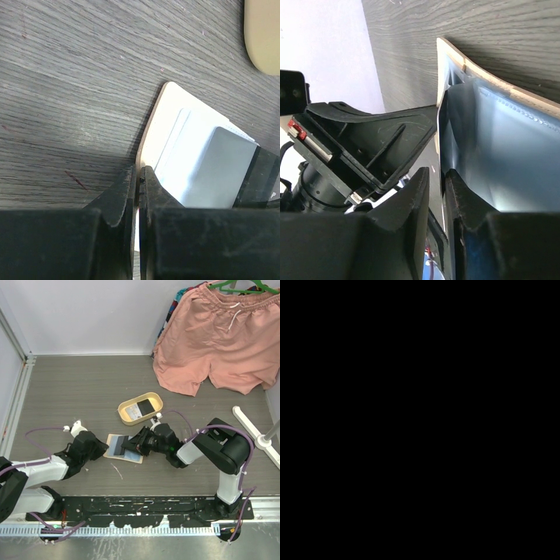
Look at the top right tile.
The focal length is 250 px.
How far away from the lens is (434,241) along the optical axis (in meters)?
0.372

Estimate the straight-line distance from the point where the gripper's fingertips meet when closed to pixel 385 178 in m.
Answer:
0.076

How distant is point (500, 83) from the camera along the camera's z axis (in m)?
0.116

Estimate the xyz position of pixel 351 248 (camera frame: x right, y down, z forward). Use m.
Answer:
(-0.009, 0.014, 0.034)

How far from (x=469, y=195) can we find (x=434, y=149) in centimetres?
19.6

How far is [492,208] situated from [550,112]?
4.2 cm

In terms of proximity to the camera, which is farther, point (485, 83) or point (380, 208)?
point (485, 83)

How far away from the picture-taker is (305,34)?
1.830ft

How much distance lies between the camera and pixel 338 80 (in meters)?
0.610

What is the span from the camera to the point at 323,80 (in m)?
0.601

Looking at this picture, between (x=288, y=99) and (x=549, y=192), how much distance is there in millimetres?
234

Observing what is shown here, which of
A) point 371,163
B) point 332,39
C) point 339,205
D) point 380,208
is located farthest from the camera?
point 332,39

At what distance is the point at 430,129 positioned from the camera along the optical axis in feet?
0.669

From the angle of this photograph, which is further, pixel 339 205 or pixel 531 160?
pixel 339 205

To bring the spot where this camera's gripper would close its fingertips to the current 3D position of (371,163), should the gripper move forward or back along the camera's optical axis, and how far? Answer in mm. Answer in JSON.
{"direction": "forward", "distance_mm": 63}

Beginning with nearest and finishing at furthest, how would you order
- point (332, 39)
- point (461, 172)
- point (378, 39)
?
1. point (461, 172)
2. point (378, 39)
3. point (332, 39)

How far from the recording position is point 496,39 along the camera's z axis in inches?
4.89

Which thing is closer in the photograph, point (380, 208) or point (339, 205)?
point (380, 208)

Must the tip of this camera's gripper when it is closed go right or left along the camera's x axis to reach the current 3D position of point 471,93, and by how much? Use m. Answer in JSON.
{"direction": "right", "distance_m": 0.019}

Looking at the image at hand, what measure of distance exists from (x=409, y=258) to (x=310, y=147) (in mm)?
178

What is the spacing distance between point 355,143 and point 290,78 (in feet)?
0.302

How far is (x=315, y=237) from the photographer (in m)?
0.033

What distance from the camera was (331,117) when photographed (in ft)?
0.714

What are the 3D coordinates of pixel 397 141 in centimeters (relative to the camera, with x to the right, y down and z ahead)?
(-1.8, 0.2, 21.3)

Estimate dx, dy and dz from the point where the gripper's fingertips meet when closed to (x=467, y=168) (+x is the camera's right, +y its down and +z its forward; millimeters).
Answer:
(21, -2, 11)

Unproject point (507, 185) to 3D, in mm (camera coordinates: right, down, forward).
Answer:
(45, 24, 126)

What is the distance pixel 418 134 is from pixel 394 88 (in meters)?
0.234
